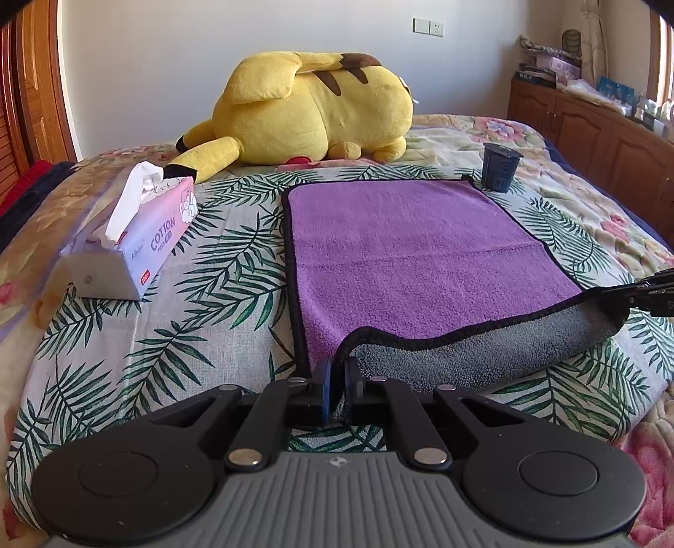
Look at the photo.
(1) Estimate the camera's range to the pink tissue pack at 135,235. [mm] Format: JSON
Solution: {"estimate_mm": 218}
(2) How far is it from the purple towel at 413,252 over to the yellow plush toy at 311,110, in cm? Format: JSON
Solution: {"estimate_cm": 36.3}
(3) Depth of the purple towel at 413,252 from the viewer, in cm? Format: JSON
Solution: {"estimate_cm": 28.5}
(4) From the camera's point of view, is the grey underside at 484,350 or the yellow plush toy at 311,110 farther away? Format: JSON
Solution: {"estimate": "yellow plush toy"}
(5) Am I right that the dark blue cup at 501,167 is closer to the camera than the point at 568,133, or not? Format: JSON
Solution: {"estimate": true}
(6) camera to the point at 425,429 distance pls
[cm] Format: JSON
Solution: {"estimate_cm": 7.0}
